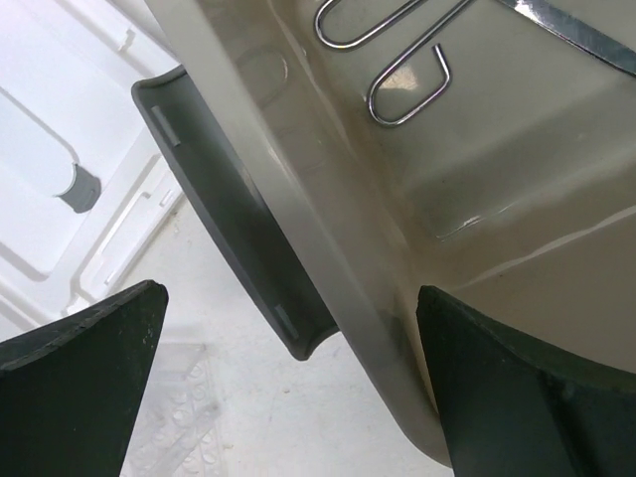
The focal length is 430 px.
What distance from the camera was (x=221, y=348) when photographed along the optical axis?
29.9 cm

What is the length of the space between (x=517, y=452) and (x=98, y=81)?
0.28m

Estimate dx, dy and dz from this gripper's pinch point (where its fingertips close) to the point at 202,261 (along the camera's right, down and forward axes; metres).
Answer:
(-0.066, -0.003, 0.133)

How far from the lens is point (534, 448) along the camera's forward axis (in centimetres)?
7.4

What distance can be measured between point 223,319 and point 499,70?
0.736ft

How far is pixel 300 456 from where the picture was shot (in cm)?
31.6

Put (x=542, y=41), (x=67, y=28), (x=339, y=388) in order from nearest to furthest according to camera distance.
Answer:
1. (x=542, y=41)
2. (x=67, y=28)
3. (x=339, y=388)

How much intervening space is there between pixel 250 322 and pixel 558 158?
0.689 feet

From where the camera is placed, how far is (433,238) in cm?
25.7

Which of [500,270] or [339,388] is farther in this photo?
[339,388]

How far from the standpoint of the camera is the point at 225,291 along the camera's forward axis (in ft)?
0.94

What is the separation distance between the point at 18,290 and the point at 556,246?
0.36 m

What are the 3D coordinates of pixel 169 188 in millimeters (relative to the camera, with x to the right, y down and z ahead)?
(-93, -31, 265)

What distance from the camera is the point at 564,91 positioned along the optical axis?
8.96 inches

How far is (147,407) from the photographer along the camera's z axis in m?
0.32

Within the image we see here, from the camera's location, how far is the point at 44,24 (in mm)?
247

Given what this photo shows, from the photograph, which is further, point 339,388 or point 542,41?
point 339,388

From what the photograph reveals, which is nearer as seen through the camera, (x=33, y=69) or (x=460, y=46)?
(x=460, y=46)

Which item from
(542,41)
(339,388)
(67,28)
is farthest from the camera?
(339,388)

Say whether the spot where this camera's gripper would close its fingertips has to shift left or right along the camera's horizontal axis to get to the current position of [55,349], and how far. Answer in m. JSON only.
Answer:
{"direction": "left", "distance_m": 0.043}

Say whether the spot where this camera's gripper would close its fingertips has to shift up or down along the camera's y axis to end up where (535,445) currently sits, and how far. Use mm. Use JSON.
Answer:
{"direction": "down", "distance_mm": 17}

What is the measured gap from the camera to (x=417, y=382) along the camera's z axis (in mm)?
127

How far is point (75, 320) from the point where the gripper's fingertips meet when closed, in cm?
6.8

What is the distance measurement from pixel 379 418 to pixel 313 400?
0.155 feet

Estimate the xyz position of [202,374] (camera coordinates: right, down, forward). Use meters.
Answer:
(-0.084, 0.098, 0.307)

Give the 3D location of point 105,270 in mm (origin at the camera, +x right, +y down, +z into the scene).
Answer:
(-145, 22, 288)

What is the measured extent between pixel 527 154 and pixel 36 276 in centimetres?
32.9
